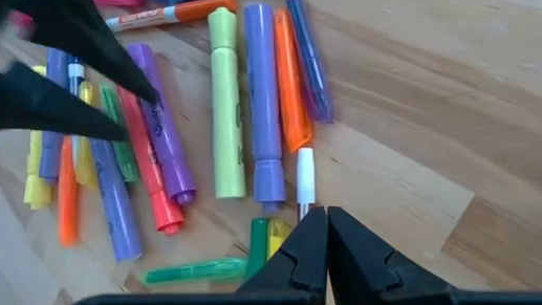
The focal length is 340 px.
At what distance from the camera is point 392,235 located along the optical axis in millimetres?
168

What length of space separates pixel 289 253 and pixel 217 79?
0.159 metres

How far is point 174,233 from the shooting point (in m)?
0.226

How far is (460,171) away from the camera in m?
0.157

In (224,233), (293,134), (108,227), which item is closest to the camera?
(293,134)

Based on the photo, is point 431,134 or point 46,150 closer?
point 431,134

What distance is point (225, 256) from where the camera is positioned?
0.701ft

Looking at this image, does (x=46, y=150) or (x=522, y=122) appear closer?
(x=522, y=122)

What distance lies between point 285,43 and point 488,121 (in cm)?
11.5

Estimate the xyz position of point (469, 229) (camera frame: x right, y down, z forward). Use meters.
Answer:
(0.093, 0.036, 0.152)

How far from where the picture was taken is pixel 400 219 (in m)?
0.167

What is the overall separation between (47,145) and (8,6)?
14.7 centimetres

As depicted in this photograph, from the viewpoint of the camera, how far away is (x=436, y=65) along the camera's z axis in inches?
6.58

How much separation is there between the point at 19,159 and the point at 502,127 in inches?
15.29

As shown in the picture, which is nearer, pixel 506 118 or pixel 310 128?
pixel 506 118

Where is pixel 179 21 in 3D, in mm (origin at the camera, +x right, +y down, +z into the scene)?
(-64, -93, 249)

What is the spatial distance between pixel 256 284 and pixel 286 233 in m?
0.136

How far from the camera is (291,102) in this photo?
0.632 feet

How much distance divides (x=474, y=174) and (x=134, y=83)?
192 millimetres

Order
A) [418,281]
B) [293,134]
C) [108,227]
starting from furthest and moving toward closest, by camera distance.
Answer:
[108,227] → [293,134] → [418,281]

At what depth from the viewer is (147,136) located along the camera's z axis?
239 millimetres

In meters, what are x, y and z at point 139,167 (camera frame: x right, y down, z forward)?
(-0.089, 0.010, 0.240)

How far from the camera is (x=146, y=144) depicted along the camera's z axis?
23.8 cm
